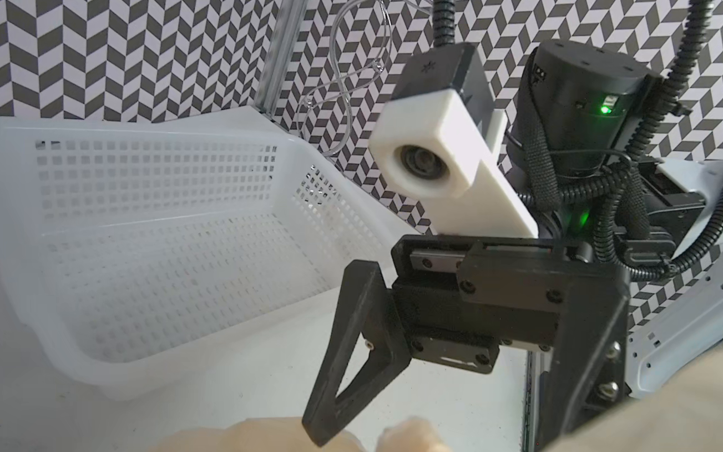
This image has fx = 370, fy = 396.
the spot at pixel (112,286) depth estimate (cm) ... 40.8
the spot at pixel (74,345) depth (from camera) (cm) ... 26.8
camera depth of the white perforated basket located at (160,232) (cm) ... 48.0
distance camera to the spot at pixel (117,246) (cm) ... 44.3
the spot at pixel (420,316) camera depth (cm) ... 21.0
